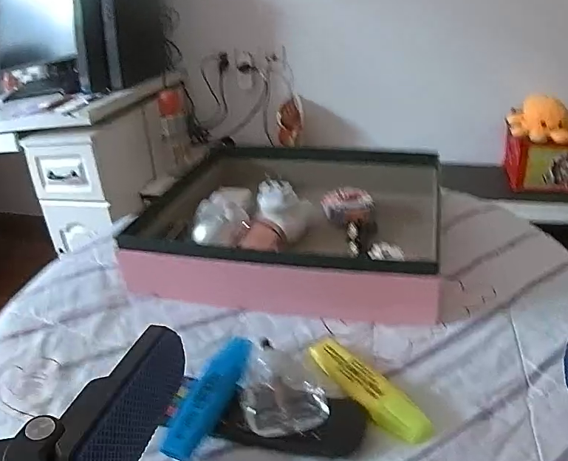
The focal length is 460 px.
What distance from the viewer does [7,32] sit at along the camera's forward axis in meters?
1.45

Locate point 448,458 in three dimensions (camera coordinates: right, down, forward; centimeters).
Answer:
(8.8, 13.2, 22.5)

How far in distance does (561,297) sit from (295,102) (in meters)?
1.23

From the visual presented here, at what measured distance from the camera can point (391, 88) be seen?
1354 millimetres

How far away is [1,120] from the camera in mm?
1216

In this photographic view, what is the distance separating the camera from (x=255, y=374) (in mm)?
274

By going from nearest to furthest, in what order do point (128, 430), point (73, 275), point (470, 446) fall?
point (128, 430)
point (470, 446)
point (73, 275)

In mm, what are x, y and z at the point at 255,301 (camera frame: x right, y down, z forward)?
(-24, 57, 367)

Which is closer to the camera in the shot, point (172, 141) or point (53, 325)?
point (53, 325)

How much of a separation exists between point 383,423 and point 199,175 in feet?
1.20

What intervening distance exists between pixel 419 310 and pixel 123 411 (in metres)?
0.28

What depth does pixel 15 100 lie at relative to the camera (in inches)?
58.27

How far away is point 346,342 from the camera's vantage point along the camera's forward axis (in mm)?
329

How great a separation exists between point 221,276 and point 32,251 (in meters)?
1.93

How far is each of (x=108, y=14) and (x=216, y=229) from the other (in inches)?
41.39

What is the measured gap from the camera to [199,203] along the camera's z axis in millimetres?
524

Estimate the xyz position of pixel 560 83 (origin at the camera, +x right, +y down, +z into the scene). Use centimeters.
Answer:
(85.5, -46.2, 118.3)

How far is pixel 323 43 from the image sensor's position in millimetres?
1344

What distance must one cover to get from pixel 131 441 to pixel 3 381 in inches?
12.16

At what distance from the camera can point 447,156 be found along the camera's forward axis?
140.4 cm

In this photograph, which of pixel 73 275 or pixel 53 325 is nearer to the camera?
pixel 53 325

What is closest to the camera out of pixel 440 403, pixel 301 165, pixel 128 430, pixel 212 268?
pixel 128 430

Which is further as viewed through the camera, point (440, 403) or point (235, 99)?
point (235, 99)
